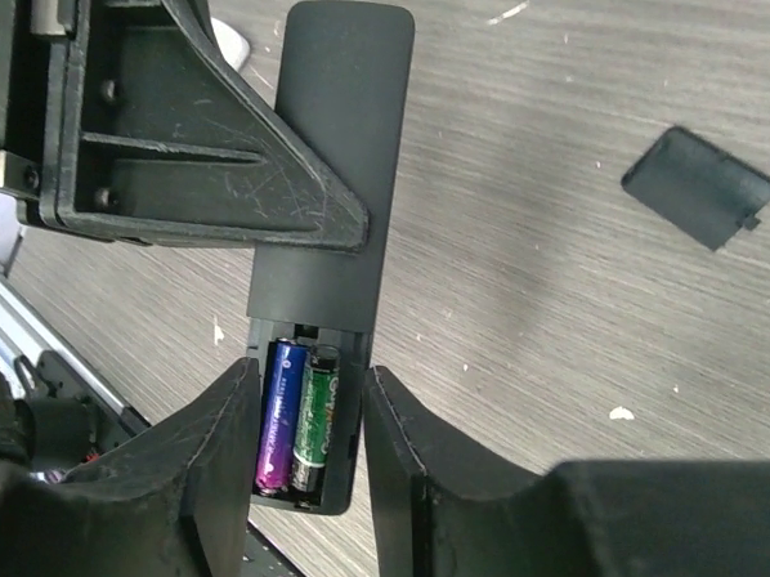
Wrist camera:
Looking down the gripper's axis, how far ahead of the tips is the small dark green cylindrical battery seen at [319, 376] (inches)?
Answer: 0.2 inches.
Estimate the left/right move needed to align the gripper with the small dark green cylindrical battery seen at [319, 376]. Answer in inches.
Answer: 0.1 inches to the right.
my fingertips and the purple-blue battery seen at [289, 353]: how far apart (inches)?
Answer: 0.6 inches.
